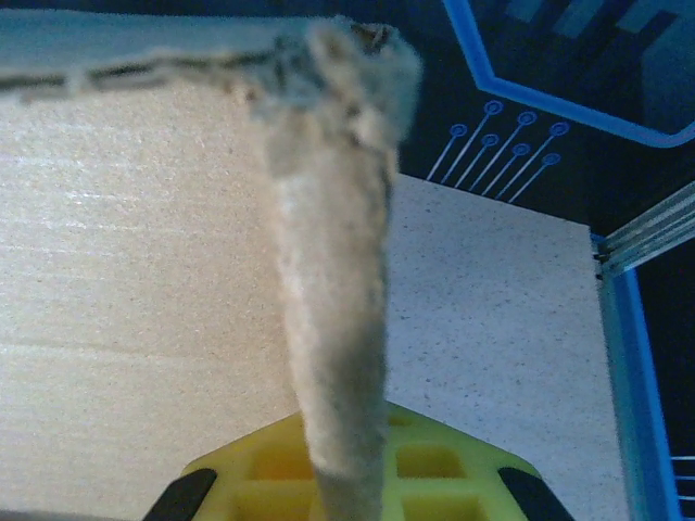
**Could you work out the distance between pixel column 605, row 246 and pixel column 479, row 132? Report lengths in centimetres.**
25.7 cm

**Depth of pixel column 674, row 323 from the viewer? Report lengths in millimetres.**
478 mm

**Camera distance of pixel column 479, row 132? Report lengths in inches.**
17.7 in

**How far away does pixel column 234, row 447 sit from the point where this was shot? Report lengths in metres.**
0.070 m

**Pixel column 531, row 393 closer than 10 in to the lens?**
nope

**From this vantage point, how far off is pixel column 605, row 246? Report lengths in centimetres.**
55.8 cm

